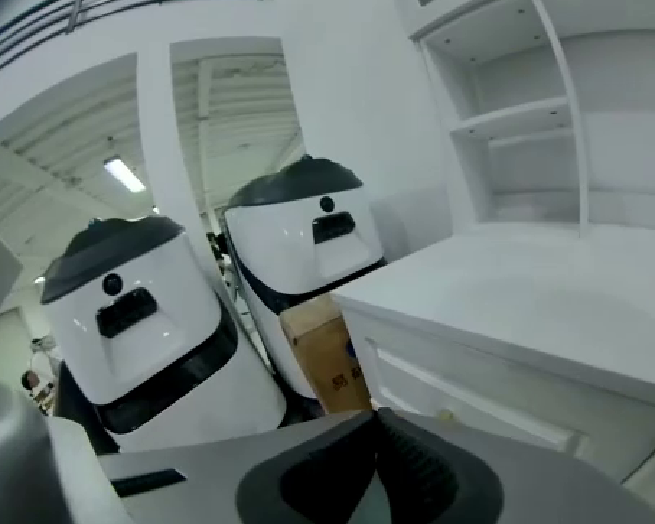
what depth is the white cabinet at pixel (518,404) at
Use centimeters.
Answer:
Roughly 11.8 cm.
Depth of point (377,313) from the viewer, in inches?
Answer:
Roughly 10.1 in.
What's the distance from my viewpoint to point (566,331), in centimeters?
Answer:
Roughly 9.8 cm.
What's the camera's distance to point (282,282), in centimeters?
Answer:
Roughly 73.5 cm.
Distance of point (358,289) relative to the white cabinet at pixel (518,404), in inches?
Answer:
Roughly 10.1 in.
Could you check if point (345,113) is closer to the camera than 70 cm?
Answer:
No.
